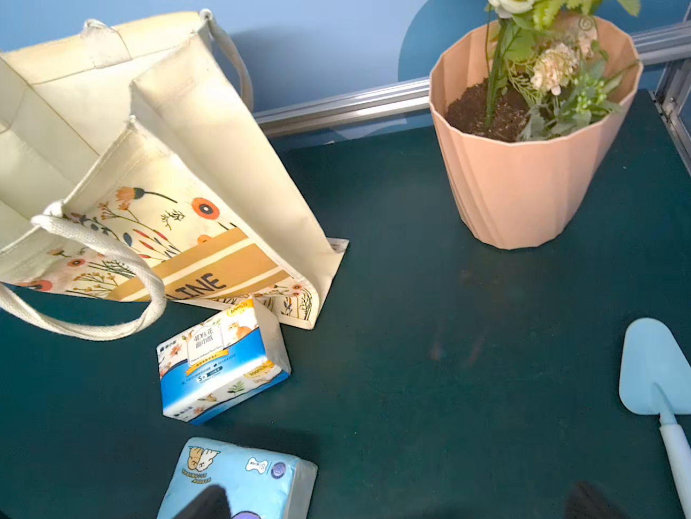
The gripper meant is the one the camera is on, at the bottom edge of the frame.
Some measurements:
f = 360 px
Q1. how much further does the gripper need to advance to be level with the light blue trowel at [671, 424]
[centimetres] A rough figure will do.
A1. 20 cm

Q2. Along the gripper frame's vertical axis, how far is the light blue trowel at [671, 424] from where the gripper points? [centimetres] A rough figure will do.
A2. down by 16 cm

